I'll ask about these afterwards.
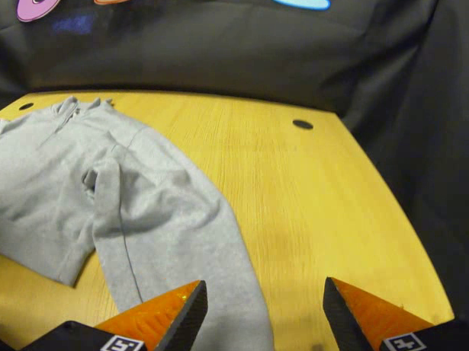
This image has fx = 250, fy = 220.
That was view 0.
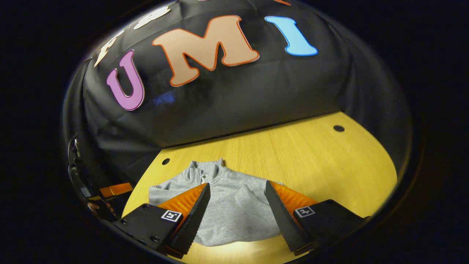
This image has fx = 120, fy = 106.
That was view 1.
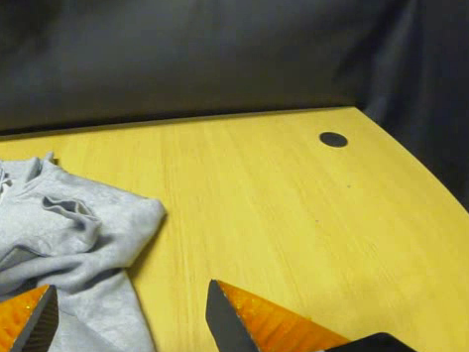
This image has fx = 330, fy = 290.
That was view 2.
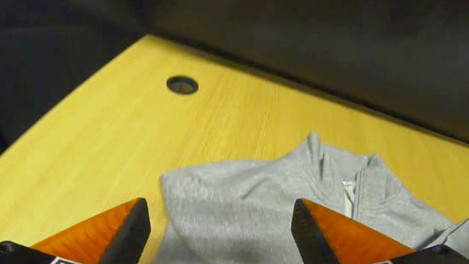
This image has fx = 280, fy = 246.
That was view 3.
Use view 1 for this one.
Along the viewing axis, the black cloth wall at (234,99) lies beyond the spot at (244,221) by 21.2 cm.
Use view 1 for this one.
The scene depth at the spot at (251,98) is 40.3 cm.
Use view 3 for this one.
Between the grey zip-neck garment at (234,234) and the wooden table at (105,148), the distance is 19.4 cm.
